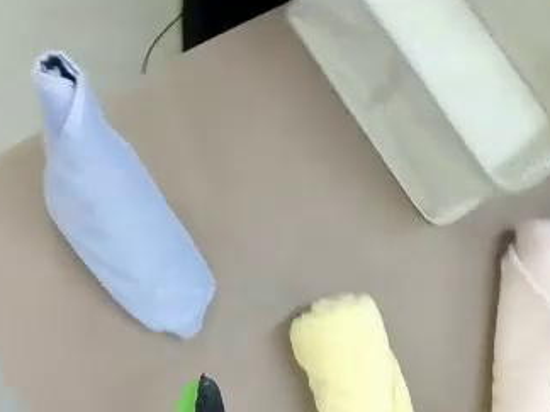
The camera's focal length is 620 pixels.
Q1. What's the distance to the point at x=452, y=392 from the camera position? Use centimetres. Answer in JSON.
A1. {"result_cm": 64.3}

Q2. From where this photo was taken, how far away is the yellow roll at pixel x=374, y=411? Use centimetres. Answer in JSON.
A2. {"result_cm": 49.6}

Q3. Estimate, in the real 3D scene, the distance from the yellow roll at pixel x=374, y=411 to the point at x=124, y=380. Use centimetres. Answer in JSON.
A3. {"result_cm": 21.9}

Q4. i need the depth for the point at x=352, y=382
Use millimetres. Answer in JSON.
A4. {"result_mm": 497}

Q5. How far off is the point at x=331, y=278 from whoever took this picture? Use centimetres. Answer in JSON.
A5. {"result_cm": 62.6}

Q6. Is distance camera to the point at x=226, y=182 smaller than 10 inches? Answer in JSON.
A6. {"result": false}

